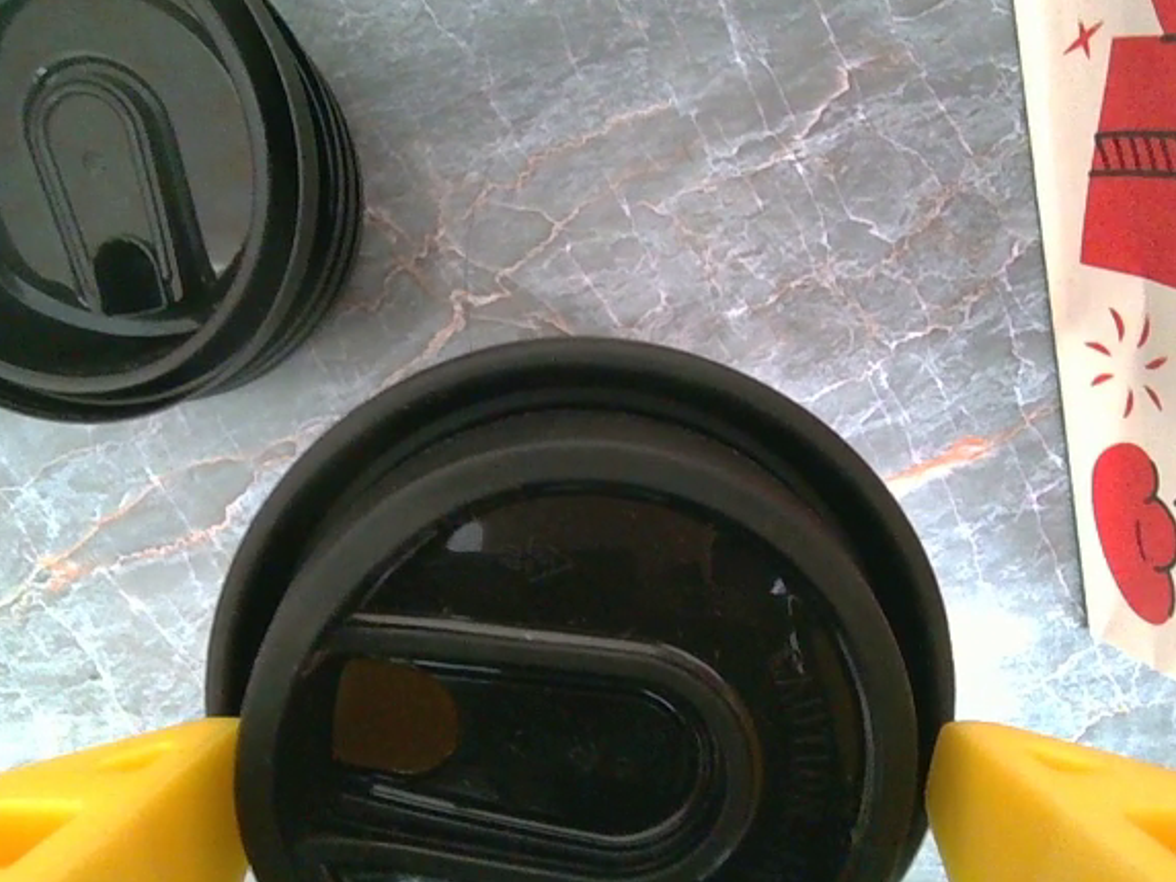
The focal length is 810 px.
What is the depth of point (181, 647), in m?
0.208
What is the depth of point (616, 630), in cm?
8.8
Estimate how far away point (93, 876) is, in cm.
6.4
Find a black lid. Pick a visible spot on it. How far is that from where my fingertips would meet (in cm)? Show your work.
Where the fingertips would meet: pixel (593, 760), depth ≈ 9.4 cm
Black lid: pixel (585, 675), depth ≈ 8.8 cm
Ahead = object depth − fingertip depth = 8.8 − 9.4 = -0.6 cm
Right of the fingertips ≈ -0.1 cm
Down from the fingertips ≈ -1.1 cm
Total distance = √(ahead² + right² + down²) = √((-0.6)² + (-0.1)² + (-1.1)²) = 1.3 cm
